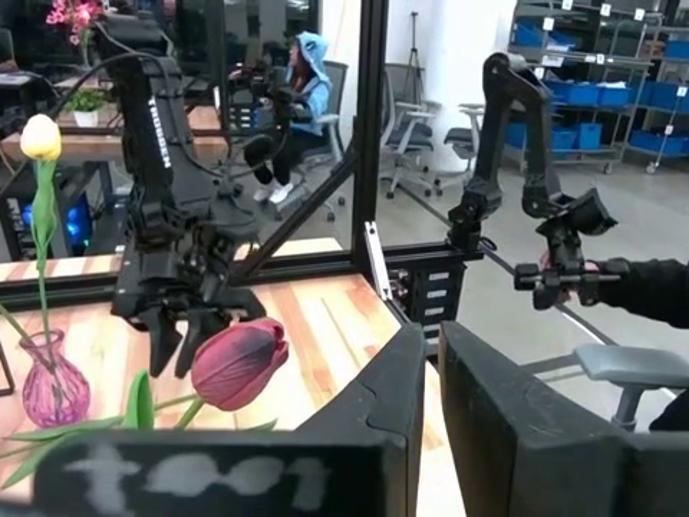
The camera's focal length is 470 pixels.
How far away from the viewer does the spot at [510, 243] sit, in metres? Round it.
3.28 metres
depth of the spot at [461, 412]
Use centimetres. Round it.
8 centimetres
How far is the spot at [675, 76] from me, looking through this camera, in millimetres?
4510 millimetres
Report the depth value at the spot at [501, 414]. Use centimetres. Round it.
6 centimetres
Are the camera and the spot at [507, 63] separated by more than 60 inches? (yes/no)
no
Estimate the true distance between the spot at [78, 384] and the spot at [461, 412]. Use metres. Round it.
0.56 metres
